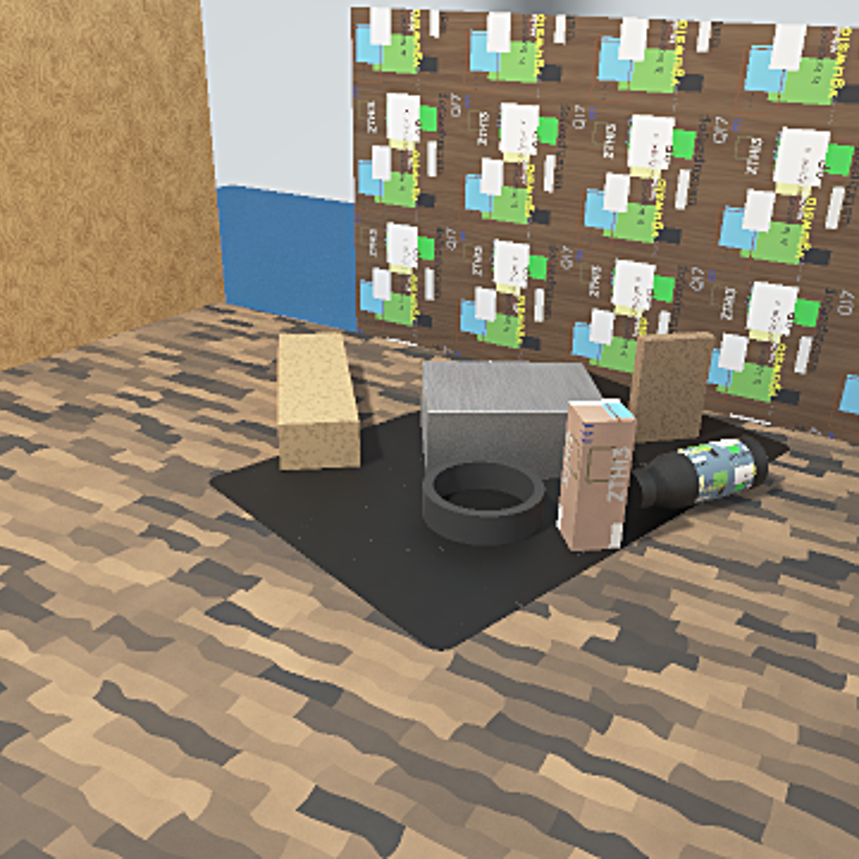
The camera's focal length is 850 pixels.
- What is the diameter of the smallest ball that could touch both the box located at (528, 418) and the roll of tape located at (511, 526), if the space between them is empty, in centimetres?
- approx. 0.6 cm
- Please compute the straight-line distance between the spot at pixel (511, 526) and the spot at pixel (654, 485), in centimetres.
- approx. 11.5 cm
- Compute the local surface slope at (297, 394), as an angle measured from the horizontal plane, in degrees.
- approx. 0 deg
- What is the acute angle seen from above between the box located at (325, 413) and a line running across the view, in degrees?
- approx. 81 deg
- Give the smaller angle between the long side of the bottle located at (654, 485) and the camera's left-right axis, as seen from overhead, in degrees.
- approx. 25 deg
